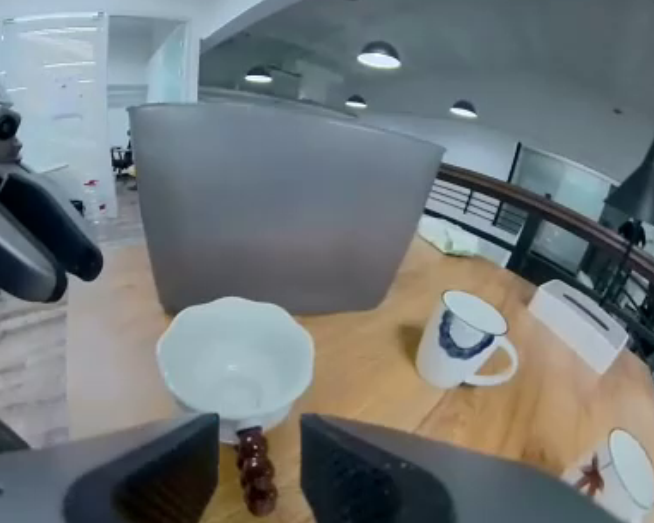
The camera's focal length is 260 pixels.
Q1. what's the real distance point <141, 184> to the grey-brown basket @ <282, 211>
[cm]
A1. Best guess: 14.0 centimetres.

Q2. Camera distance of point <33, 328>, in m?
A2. Its depth is about 0.810 metres.

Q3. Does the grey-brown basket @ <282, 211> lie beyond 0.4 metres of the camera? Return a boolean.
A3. false

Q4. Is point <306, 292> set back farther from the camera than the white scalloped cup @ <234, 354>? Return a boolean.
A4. true

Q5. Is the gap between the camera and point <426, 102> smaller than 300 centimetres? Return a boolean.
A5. false

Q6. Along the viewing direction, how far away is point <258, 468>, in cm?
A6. I'd say 10.7 centimetres.

